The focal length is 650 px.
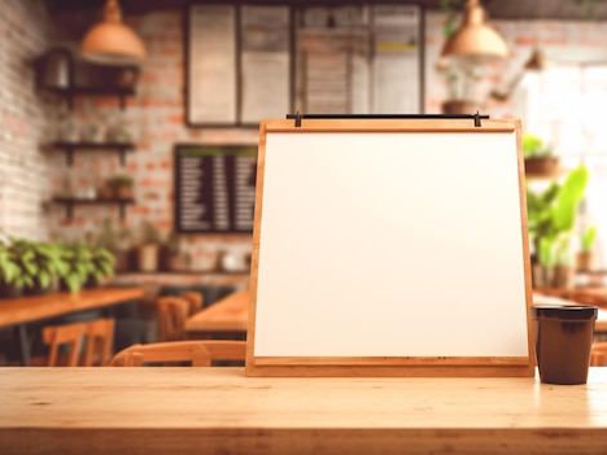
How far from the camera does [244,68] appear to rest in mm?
6477

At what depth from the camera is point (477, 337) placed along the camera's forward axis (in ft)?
3.41

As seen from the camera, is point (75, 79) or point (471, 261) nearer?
point (471, 261)

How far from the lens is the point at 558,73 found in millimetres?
6888

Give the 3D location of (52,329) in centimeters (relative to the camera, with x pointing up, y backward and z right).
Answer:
(-39, -254, -96)

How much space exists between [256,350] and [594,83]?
6.93 metres

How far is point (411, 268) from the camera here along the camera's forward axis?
3.54 feet

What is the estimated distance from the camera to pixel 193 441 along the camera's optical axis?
2.43 feet

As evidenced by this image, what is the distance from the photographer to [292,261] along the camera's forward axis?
1102 millimetres

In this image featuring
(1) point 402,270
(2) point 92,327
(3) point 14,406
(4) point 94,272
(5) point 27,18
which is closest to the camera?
(3) point 14,406

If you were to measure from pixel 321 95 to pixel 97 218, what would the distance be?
8.33 feet

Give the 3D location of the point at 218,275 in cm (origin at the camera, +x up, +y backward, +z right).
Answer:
(-47, -644, -83)

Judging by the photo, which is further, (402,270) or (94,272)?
(94,272)

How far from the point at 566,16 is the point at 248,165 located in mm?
3572

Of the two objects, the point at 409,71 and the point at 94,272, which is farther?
the point at 409,71

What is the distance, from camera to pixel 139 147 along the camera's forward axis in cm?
657

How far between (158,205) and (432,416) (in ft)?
19.7

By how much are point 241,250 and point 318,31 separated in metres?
2.32

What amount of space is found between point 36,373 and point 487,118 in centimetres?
88

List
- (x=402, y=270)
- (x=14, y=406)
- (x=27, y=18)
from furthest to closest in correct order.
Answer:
(x=27, y=18) > (x=402, y=270) > (x=14, y=406)

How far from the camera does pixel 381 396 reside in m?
0.89

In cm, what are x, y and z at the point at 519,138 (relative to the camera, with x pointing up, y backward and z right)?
(16, -113, 38)

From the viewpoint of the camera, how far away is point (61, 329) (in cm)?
257
